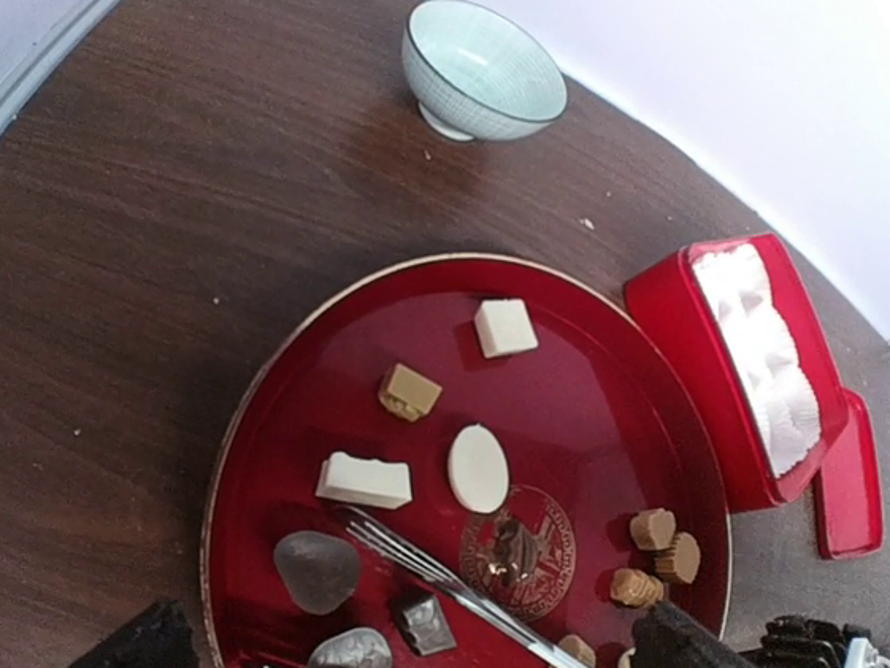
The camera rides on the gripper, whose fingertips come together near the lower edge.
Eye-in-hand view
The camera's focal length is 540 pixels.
Gripper aimed at the chocolate near x=421, y=622, within 3.7cm? Yes or no?
No
What's the remaining forward stroke to the round red plate near x=594, y=421? Give it in cm. Use a full sentence.
In the pointing direction, the distance still to close between the jaws and the round red plate near x=594, y=421 is 19.3cm.
Left or right: which way must the jaws travel to line up with the round red plate near x=594, y=421? Use a full sentence.
Relative to my fingers, the round red plate near x=594, y=421 is on my right.
Could you estimate how far the chocolate near x=421, y=622 is from the camera? Give it in cm. Use a full sentence.
In camera coordinates, the chocolate near x=421, y=622 has a depth of 19.5cm.
